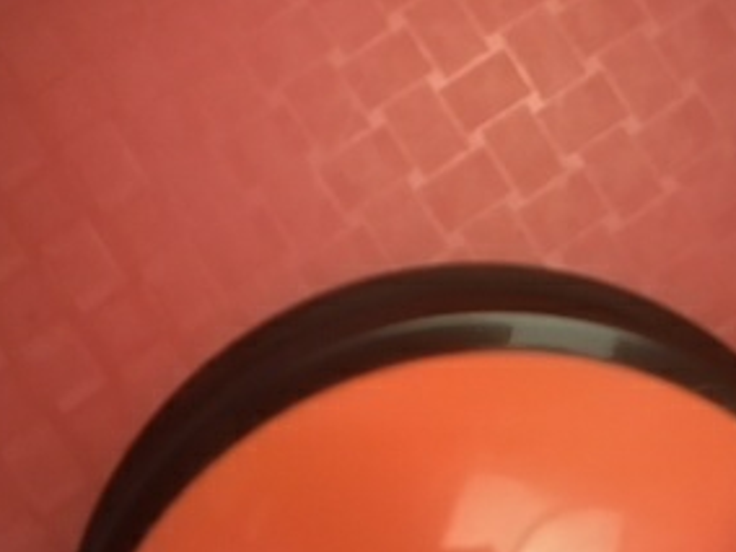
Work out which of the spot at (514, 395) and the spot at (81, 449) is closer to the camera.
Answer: Should be the spot at (514, 395).
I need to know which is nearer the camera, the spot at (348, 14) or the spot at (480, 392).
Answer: The spot at (480, 392) is closer.
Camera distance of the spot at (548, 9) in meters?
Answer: I'd estimate 0.101 metres.
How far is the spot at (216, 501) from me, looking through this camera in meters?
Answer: About 0.069 metres from the camera.
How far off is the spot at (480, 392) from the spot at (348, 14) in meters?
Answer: Close to 0.054 metres.
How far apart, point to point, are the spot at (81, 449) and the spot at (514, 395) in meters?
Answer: Looks like 0.056 metres.
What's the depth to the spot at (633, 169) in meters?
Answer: That's 0.099 metres.
